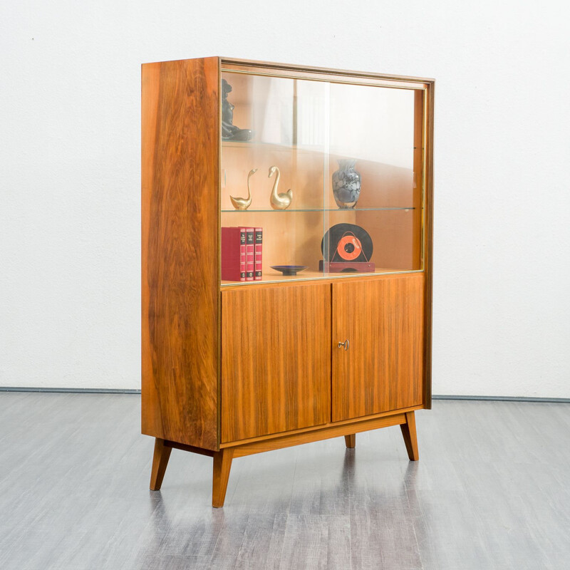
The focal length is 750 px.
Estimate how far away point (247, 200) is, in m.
2.912
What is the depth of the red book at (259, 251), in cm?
292.8
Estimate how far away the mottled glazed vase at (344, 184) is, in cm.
316.8
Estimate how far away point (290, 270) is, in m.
3.023
